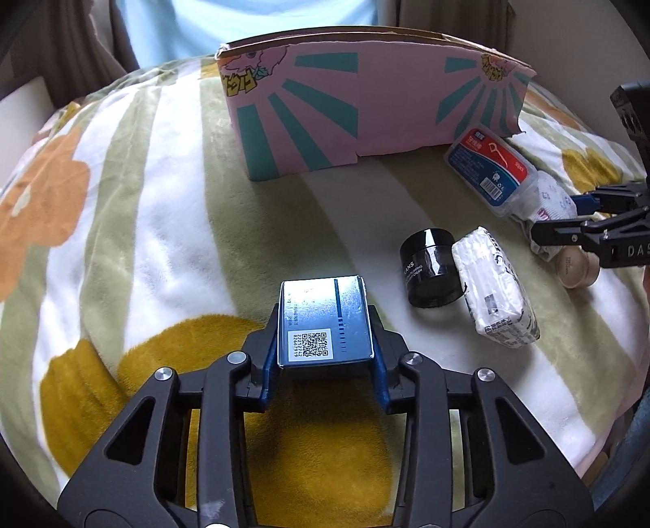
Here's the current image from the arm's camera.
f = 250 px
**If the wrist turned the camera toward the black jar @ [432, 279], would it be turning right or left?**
Right

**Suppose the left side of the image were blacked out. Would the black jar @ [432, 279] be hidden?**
No

